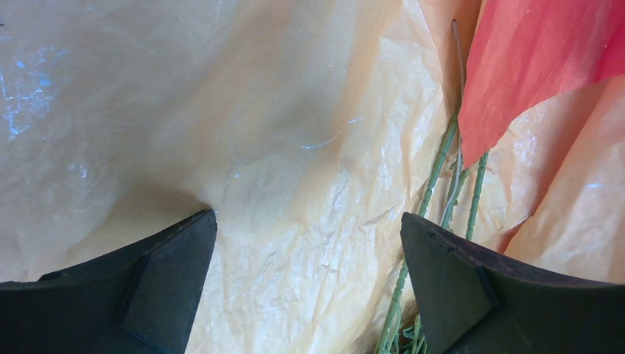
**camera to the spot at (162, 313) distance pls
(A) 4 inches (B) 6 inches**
A

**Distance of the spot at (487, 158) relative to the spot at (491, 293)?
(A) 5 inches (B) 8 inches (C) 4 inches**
B

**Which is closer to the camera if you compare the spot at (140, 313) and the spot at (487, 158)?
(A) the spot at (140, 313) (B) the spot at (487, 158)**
A

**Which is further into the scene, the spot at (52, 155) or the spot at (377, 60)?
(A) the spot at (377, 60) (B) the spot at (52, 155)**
A

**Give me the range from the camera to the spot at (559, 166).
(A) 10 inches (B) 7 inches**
A

